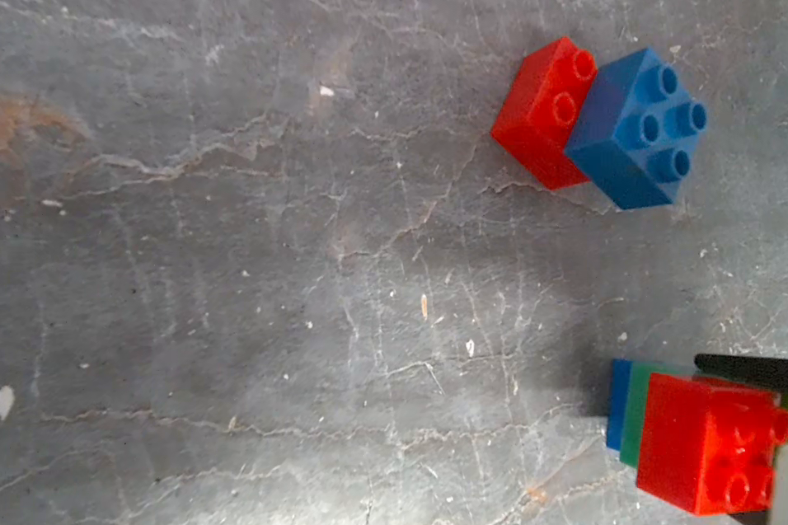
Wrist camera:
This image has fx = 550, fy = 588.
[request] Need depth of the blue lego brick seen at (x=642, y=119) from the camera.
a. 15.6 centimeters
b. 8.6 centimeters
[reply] a.
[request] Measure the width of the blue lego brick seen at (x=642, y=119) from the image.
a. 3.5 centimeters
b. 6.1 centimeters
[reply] a.
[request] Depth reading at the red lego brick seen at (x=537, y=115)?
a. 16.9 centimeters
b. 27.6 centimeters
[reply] a.
